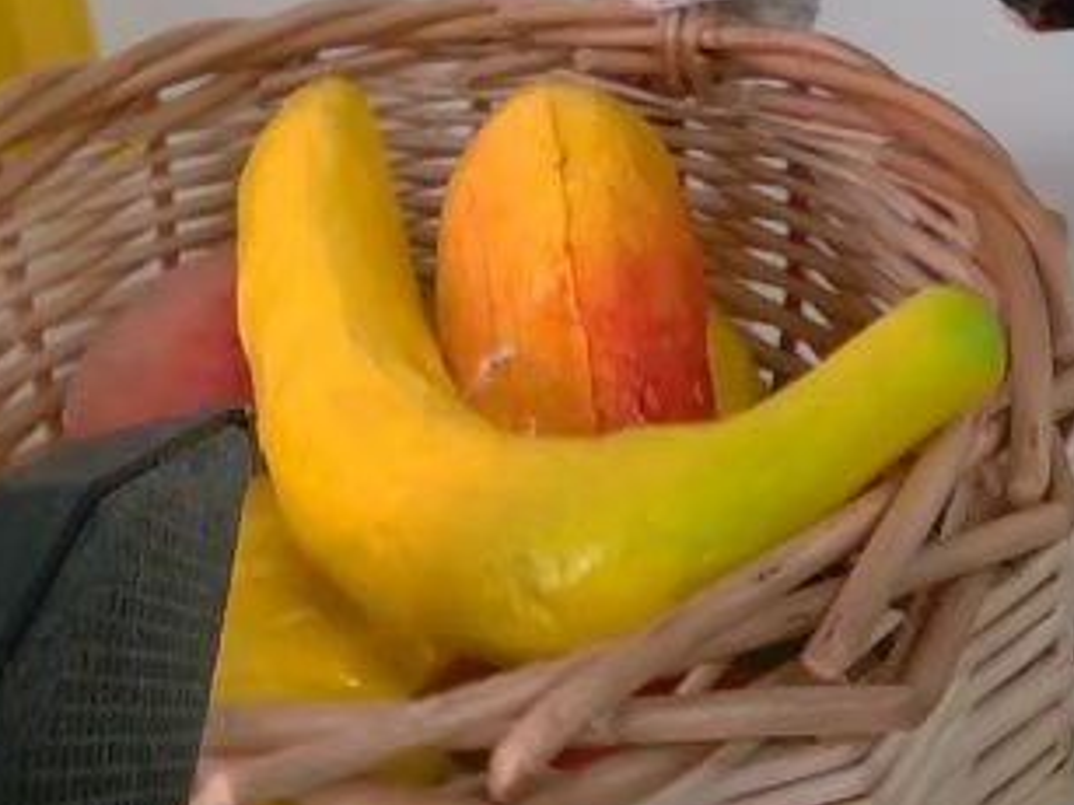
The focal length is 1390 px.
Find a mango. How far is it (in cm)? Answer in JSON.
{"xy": [571, 274], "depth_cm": 21.9}
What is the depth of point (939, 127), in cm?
21.2
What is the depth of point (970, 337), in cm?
15.5
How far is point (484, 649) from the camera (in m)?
0.163
